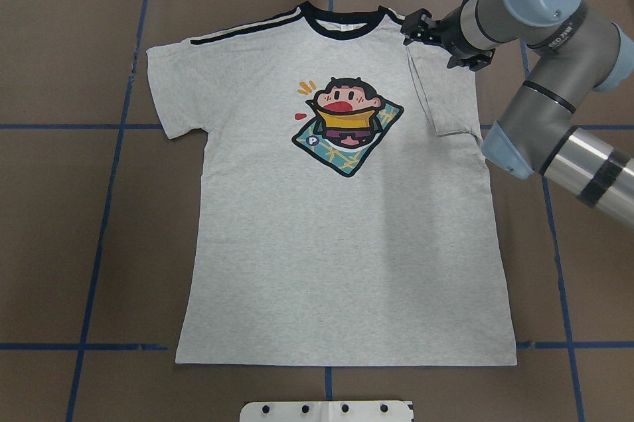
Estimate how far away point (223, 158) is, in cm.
86.8
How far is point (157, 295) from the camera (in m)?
0.787
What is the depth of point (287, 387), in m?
0.734
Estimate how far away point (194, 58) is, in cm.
94.2
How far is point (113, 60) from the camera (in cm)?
94.3
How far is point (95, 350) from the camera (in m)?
0.752
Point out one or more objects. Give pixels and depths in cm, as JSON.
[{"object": "white mounting plate", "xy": [368, 411], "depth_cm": 71.1}]
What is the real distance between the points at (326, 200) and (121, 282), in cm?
37.8
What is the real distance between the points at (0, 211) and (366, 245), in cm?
65.4
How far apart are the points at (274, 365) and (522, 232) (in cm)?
48.2
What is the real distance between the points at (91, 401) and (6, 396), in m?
0.132
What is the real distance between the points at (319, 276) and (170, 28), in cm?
60.7
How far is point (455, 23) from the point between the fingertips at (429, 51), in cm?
16.4
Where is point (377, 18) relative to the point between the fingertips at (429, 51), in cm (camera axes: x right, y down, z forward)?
-8.0, -11.4, 15.6
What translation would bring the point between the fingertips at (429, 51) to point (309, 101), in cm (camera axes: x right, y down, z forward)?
-21.8, 7.5, 8.7
